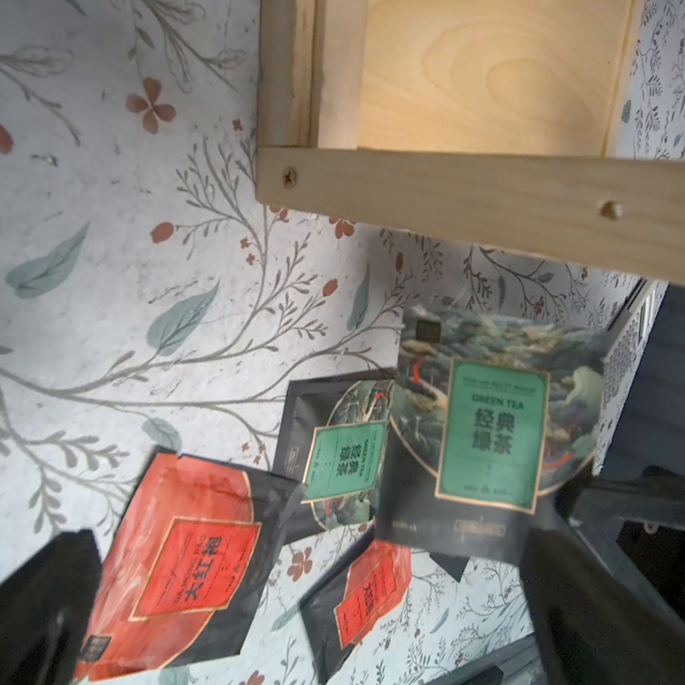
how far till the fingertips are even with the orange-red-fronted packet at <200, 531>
6.1 cm
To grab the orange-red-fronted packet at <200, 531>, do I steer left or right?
Left
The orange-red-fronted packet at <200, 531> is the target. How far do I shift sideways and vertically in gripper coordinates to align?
4.2 cm left; 7.3 cm down
